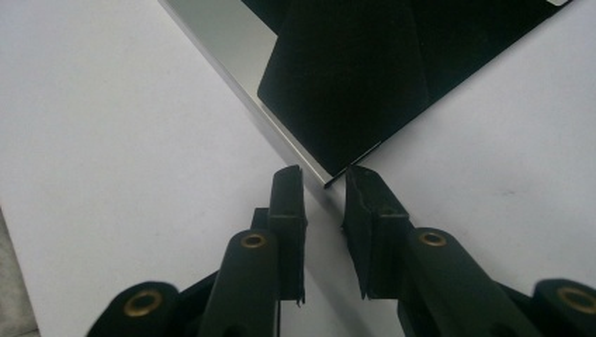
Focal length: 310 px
Depth comparison between the point at <21, 264> and the point at <86, 44>: which is farther?
=> the point at <86, 44>
Identify the one closer to the camera: the point at <380, 294> or the point at <447, 93>.
=> the point at <380, 294>
What's the distance to the point at <79, 90> from the camera position? I need it in cm.
=> 14.9 centimeters
Estimate how far from the lens the point at <458, 186> is. I need it in cm.
=> 11.4 centimeters
Is the point at <329, 80> less than 7.9 centimeters from the camera? Write 1 for yes and 0 for no.
=> 0
Based on this photo, what's the distance between the point at <458, 186> and the point at <86, 44>? I need it in cm.
=> 19.3 centimeters
how far away is the point at <21, 264> from the point at <380, 294>
I need it in cm.
=> 13.5 centimeters
